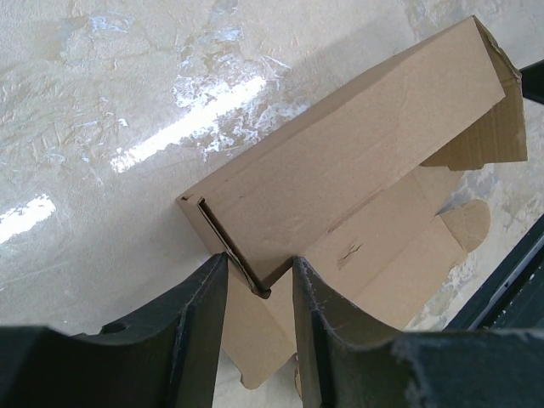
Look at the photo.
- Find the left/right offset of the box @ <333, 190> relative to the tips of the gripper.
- right by 33 mm
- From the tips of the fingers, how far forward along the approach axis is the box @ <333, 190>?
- 23 mm
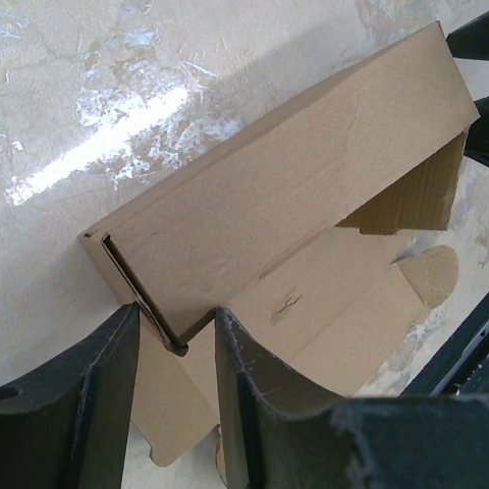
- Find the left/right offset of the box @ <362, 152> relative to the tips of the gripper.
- right by 76 mm
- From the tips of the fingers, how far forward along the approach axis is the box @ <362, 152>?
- 56 mm
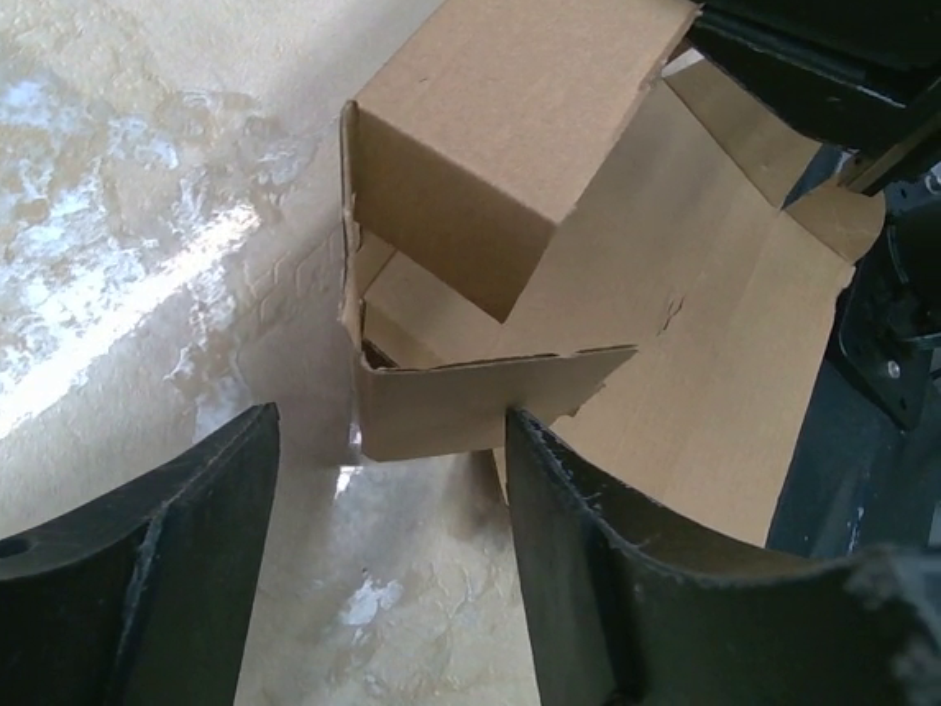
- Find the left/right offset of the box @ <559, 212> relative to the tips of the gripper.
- right by 33 mm
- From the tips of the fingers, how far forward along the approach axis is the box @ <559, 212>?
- 13 mm
